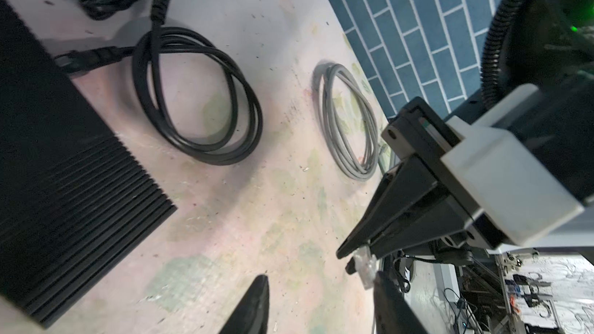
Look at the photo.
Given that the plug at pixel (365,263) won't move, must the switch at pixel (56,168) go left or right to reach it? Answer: right
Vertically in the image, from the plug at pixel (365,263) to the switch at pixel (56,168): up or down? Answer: up
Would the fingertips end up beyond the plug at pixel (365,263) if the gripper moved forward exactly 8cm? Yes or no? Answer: yes
